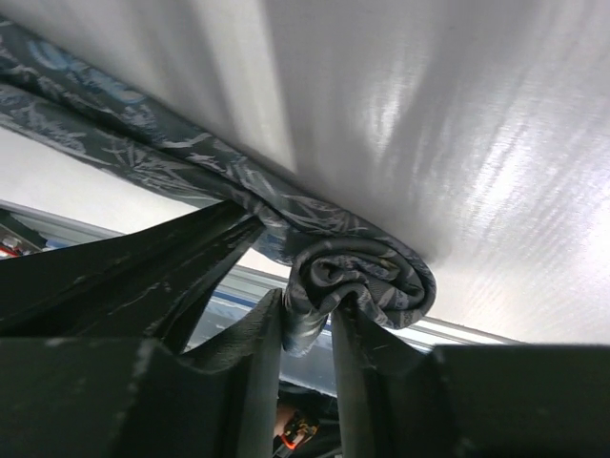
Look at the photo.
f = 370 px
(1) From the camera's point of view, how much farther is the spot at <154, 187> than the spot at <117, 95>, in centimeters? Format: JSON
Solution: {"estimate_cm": 2.3}
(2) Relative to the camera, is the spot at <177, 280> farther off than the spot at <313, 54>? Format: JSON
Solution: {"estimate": true}
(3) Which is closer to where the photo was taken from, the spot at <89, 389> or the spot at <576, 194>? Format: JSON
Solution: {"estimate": "spot at <89, 389>"}
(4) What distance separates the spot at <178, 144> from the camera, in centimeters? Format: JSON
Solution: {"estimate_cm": 11.6}
